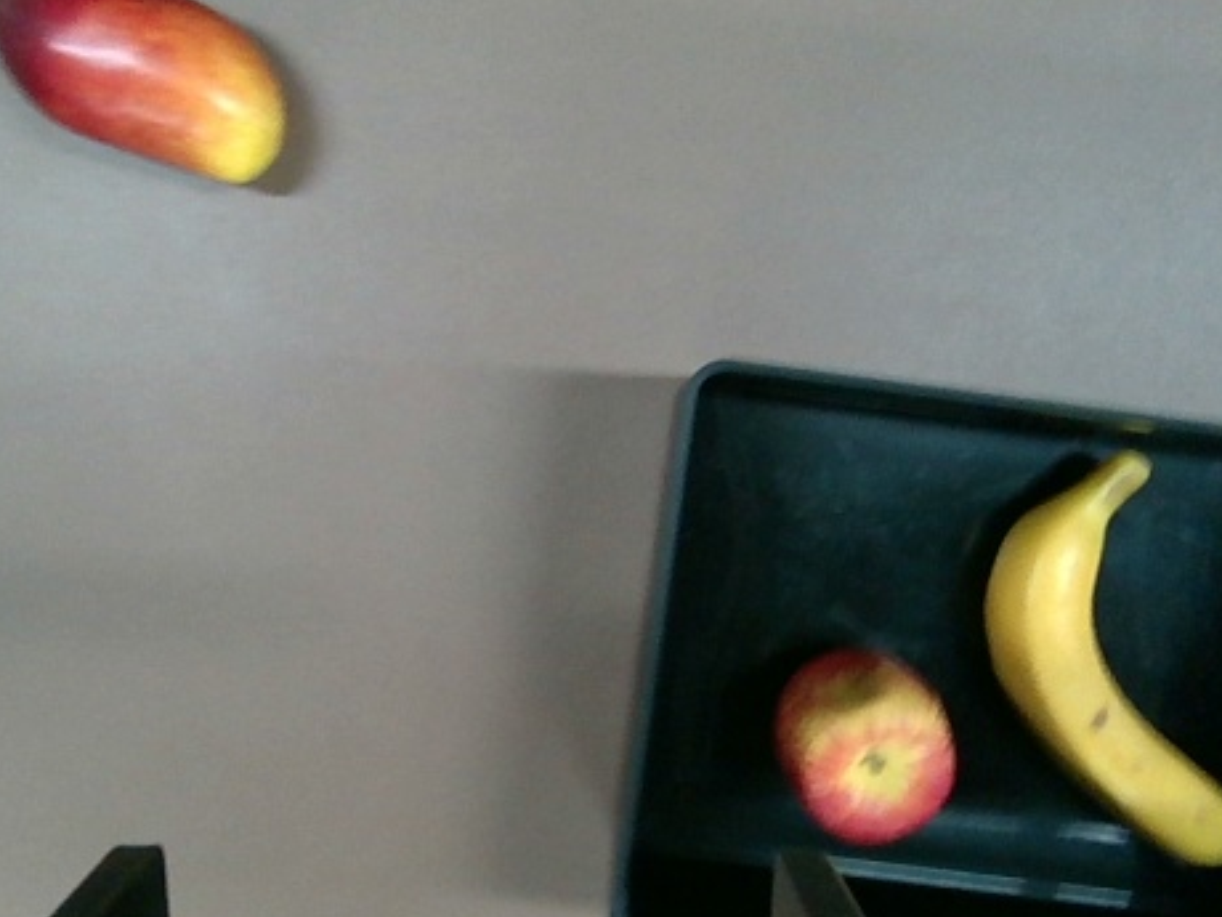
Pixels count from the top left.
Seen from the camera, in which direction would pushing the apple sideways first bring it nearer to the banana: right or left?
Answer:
right
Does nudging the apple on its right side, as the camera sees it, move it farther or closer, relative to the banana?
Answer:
farther
